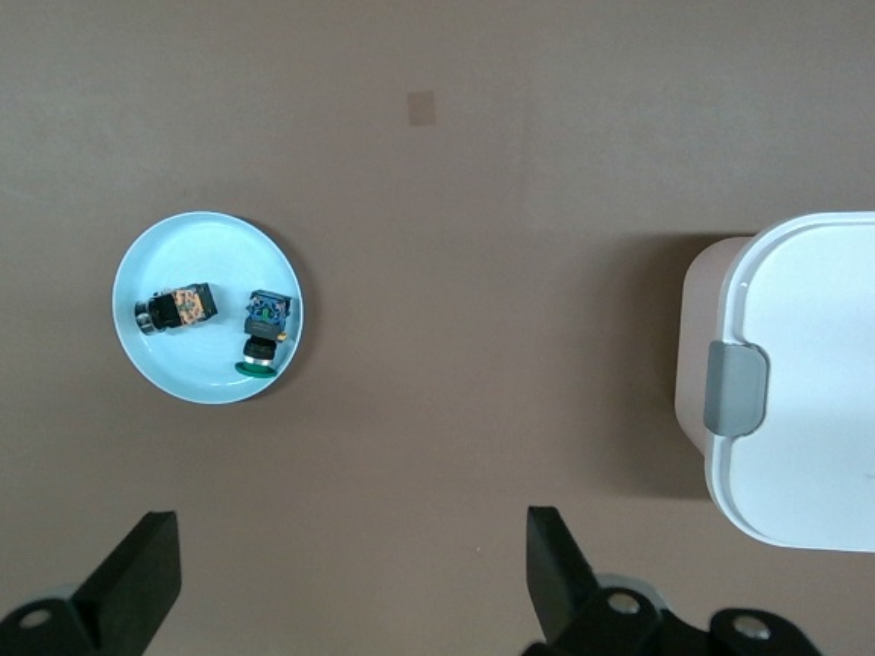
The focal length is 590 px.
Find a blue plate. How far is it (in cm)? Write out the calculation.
Position in the image: (163, 368)
Edge pixels: (138, 238), (277, 377)
Size in pixels = √((277 − 138)² + (377 − 238)²) = 197 px
Actual size ≈ 18.6 cm
Depth = focal length × actual size / size in pixels = 590 × 18.6 / 197 = 55.7 cm
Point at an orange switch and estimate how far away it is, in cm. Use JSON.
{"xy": [178, 309], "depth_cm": 54.4}
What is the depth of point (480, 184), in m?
0.536
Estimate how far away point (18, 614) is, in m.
0.103
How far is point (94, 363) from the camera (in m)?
0.588
